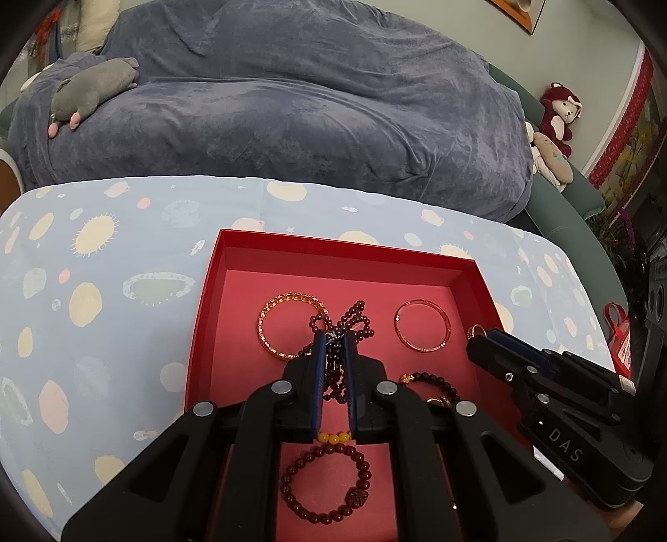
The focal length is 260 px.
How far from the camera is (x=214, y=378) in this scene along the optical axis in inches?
6.18

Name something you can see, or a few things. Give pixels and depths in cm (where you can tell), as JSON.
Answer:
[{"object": "thin rose bangle", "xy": [422, 325]}, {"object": "dark garnet strand", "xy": [342, 323]}, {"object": "maroon bead bracelet", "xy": [325, 484]}, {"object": "red tray", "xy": [334, 246], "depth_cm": 20.4}, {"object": "gold bangle", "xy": [288, 325]}]

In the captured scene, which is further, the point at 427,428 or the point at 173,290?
the point at 173,290

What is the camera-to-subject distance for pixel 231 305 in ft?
0.64

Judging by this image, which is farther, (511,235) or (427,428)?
(511,235)

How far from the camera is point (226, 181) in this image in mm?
293

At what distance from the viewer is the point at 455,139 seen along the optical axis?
2.637 ft

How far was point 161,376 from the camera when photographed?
14.5cm

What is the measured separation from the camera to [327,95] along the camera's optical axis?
0.73 m

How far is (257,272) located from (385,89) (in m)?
1.03

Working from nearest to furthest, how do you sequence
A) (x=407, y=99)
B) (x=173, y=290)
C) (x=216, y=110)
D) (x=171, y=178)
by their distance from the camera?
(x=173, y=290) < (x=171, y=178) < (x=216, y=110) < (x=407, y=99)

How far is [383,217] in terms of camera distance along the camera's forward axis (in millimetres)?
321

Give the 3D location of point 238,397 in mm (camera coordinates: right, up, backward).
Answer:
(-66, -88, -154)

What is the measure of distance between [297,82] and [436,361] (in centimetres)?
99.6

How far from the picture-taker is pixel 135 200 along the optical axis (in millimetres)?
237

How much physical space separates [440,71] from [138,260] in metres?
1.36

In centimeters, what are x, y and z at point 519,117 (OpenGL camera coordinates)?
(96.6, 79.7, -89.2)

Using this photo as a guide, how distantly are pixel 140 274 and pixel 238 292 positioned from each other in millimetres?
101
